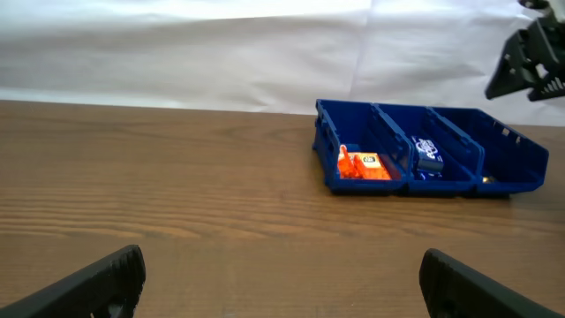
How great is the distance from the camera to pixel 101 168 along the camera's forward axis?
1.333ft

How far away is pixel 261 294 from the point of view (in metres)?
0.264

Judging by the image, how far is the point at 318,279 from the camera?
28.2 cm

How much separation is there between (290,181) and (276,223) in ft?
0.286

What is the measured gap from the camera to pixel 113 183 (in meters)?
0.382

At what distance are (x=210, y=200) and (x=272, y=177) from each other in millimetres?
98

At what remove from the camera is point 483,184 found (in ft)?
1.269

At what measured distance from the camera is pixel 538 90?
0.368 meters

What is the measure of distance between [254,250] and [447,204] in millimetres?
280

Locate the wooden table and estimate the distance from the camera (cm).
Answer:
[177, 220], 33.4 cm

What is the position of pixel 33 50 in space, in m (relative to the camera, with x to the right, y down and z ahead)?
(-0.448, -0.202, 0.525)

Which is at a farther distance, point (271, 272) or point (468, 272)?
point (271, 272)

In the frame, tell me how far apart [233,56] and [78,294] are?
1.741 ft

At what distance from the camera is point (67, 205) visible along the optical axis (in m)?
0.340

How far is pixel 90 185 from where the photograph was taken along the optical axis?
0.375 meters

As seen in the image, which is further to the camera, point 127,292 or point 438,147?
point 438,147

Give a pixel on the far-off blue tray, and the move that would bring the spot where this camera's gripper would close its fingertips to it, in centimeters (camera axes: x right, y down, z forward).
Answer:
[517, 163], offset (35.2, -3.0, 31.7)

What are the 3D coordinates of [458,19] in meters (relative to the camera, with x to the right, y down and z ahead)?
(0.341, -0.261, 0.530)

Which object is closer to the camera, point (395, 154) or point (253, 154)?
point (395, 154)
